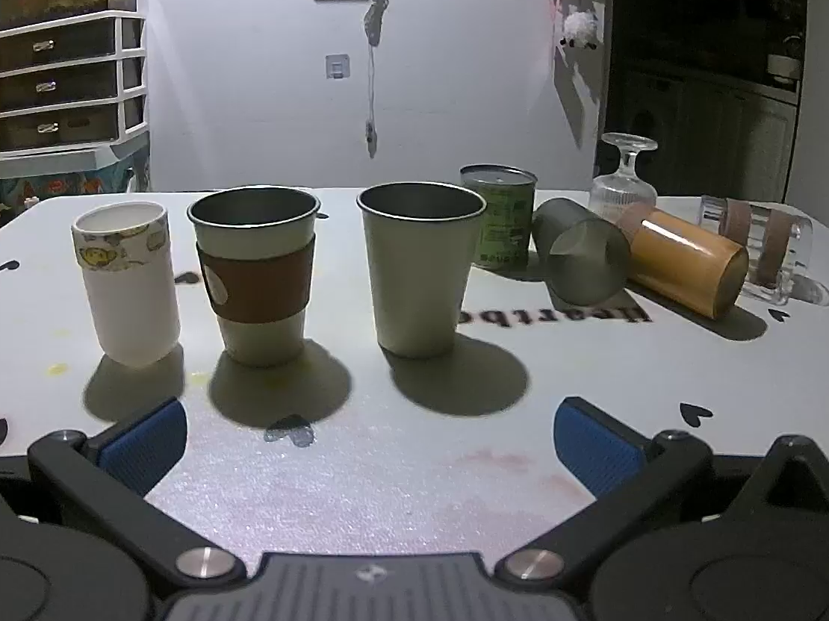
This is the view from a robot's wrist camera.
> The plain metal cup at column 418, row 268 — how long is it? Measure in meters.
0.124 meters.
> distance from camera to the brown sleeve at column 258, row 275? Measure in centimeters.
33.2 centimeters.
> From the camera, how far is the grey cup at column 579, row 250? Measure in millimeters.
435 millimeters.
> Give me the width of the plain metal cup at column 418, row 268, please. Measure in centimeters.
6.8 centimeters.
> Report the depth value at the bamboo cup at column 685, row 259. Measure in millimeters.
420 millimeters.
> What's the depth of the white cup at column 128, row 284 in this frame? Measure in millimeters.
325 millimeters.
